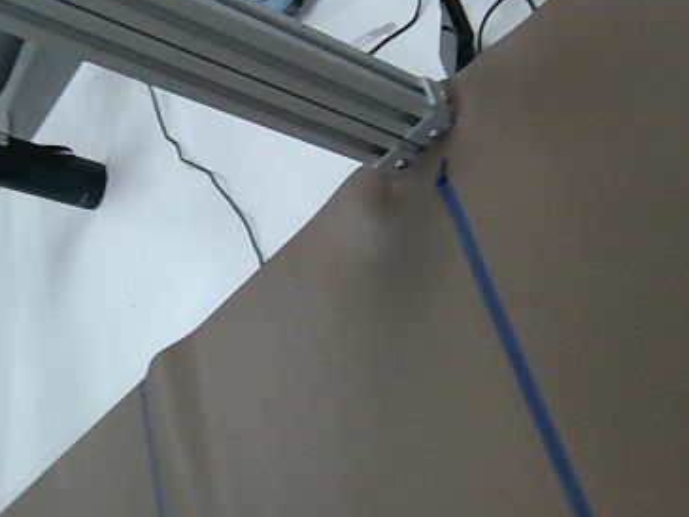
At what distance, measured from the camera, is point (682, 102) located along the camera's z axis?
1.548 ft

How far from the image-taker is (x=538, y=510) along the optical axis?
48.6 cm

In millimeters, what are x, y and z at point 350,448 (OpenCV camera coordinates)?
(4, 131, 603)

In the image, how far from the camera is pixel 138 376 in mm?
1046

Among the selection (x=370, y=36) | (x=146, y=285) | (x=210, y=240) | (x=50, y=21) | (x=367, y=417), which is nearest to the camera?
(x=50, y=21)

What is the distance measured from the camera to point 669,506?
0.434 metres

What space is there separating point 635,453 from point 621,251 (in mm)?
105

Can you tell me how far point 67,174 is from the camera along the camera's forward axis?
117.6 cm

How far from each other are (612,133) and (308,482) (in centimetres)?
31.6

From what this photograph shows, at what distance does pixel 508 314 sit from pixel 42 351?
3.066ft

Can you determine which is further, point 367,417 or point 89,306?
point 89,306

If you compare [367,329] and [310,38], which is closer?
[310,38]

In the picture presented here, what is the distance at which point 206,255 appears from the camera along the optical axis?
98.5 centimetres

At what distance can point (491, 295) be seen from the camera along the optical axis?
0.538 meters

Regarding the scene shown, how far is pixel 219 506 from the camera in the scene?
0.702 m

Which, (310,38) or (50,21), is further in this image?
(310,38)

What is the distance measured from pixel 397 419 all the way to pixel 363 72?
0.223 metres

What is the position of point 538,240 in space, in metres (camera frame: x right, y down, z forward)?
(0.112, -0.010, 0.521)

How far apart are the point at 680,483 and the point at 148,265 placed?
775 millimetres

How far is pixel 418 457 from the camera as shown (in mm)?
556

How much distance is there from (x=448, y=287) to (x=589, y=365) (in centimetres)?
11.2

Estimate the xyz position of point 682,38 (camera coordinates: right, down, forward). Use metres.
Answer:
(0.176, -0.115, 0.479)

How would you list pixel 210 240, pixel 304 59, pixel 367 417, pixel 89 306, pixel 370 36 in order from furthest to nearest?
pixel 89 306, pixel 210 240, pixel 370 36, pixel 367 417, pixel 304 59
